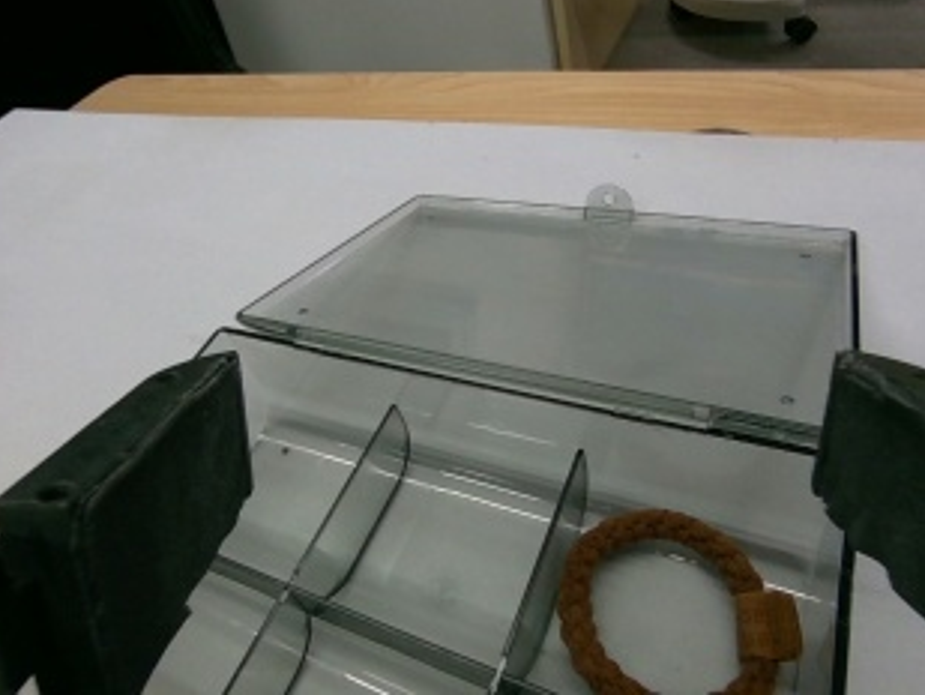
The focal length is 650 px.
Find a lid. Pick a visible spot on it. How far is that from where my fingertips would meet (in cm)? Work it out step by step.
Where the fingertips would meet: at (526, 373), depth ≈ 11.2 cm
Lid: at (672, 319), depth ≈ 22.8 cm
Forward = object depth − fingertip depth = 22.8 − 11.2 = 11.6 cm
Right of the fingertips ≈ 6.0 cm
Down from the fingertips ≈ -1.2 cm
Straight-line distance = √(forward² + right² + down²) = √(11.6² + 6.0² + (-1.2)²) = 13.1 cm
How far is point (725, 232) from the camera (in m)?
0.252
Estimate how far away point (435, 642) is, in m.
0.169
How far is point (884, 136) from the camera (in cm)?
30.5
